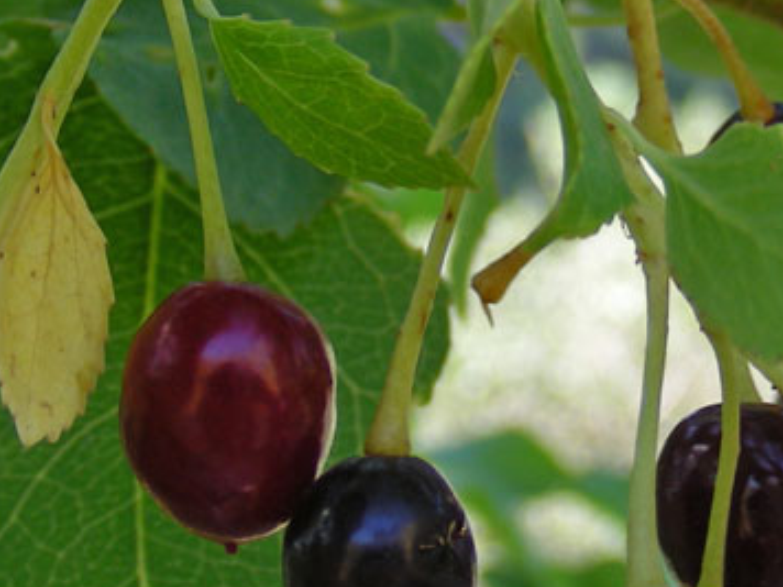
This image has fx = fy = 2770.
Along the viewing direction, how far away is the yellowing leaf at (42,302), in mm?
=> About 95 mm.
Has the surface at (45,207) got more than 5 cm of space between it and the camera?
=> yes
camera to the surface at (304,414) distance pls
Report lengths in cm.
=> About 9.3 cm.
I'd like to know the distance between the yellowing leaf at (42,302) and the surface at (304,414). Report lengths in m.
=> Estimated: 0.010 m.
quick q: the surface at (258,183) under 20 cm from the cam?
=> yes
